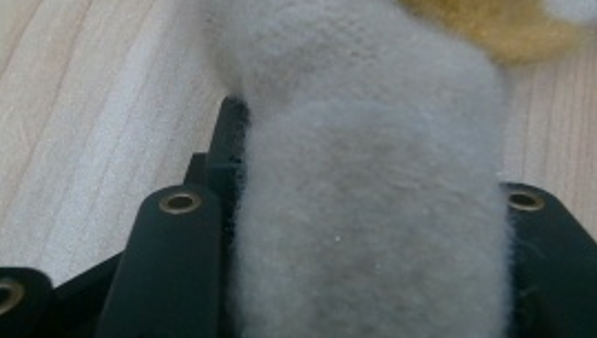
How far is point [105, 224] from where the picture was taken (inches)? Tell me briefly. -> 4.1 in from the camera.
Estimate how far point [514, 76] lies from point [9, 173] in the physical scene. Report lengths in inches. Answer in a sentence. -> That's roughly 4.9 in.
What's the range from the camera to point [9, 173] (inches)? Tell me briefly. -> About 4.3 in from the camera.
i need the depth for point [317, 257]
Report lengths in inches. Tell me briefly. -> Looks like 2.6 in.
